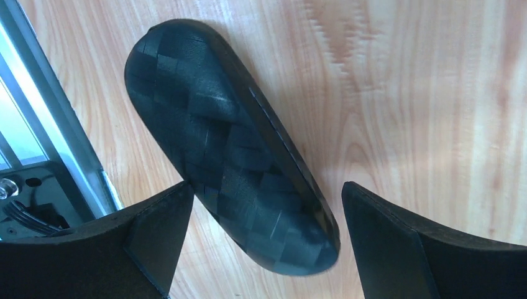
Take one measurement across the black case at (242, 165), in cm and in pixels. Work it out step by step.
Physical size ≈ 15.2 cm
Opposite edges: (149, 29), (316, 273)
Size in pixels = sqrt((316 - 149)^2 + (273 - 29)^2) = 296 px
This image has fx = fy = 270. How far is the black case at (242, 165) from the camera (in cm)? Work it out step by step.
Distance = focal length * physical size / size in pixels = 270 * 15.2 / 296 = 13.9 cm
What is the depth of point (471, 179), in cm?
16.9
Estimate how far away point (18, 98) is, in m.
0.16
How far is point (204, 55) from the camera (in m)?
0.12
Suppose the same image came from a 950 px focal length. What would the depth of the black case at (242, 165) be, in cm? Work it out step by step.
Distance = focal length * physical size / size in pixels = 950 * 15.2 / 296 = 48.8 cm
